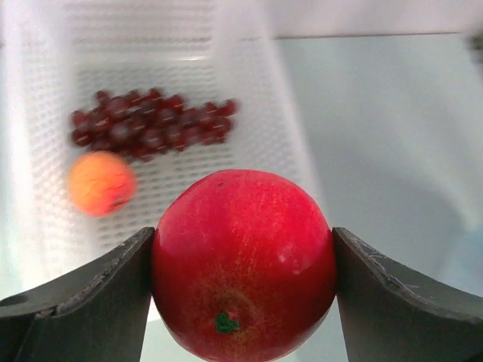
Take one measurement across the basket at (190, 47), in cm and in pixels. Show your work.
Physical size ≈ 27.7 cm
Opposite edges: (7, 146), (281, 67)
Size in the image = sqrt((281 - 7)^2 + (146 - 67)^2) = 285 px
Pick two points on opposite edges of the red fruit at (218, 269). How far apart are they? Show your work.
Physical size ≈ 6.5 cm
Opposite edges: (152, 269), (335, 269)
Size in the image = 335 - 152 = 183 px
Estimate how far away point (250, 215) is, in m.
0.115
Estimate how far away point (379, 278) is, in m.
0.093
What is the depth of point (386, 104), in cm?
55.4
